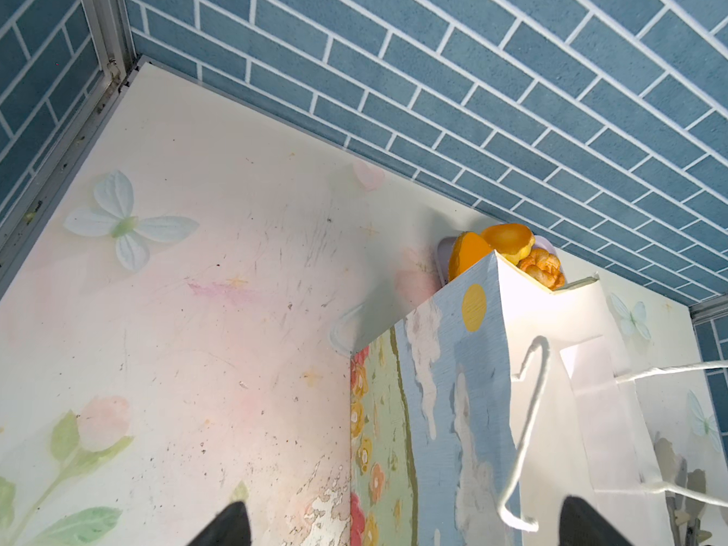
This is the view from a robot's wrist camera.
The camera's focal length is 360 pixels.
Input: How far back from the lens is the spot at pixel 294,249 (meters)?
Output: 0.495
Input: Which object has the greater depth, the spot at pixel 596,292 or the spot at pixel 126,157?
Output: spot at pixel 126,157
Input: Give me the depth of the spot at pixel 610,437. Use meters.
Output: 0.234
